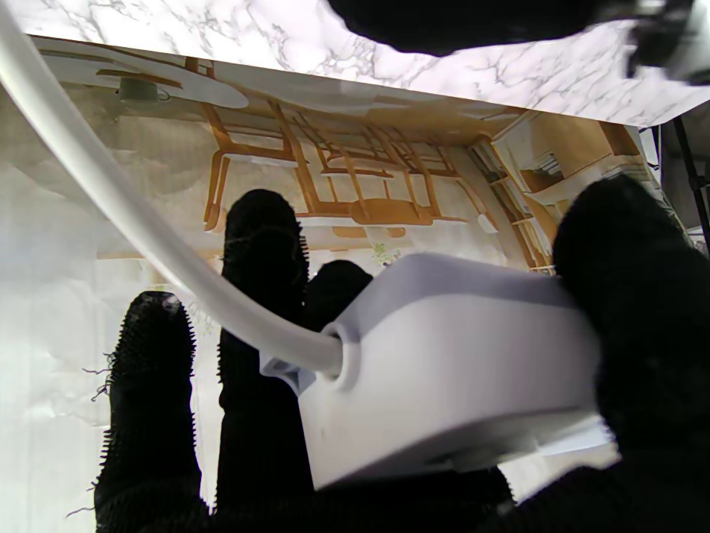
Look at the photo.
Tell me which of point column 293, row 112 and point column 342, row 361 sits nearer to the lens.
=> point column 342, row 361
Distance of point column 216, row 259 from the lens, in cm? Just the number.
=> 59.7
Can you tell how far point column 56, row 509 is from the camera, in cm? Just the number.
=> 43.3
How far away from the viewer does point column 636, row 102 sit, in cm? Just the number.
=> 64.2
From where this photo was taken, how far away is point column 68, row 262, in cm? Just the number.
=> 52.5
